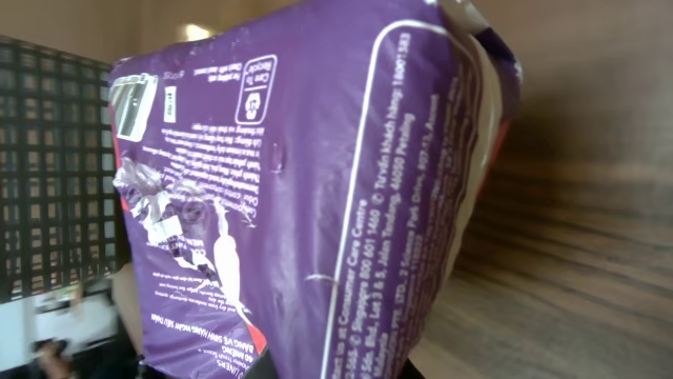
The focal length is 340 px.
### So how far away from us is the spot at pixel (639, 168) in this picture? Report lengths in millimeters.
Roughly 106 millimeters.

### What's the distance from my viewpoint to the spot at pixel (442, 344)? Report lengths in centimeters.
Approximately 15.9 centimeters.

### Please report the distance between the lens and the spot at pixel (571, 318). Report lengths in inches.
I'd say 4.7 inches.

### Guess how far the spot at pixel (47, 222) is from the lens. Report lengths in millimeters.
That's 492 millimeters.

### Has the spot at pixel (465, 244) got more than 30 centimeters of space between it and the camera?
nope

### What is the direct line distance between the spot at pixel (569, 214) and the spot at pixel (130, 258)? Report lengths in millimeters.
Best guess: 648 millimeters.

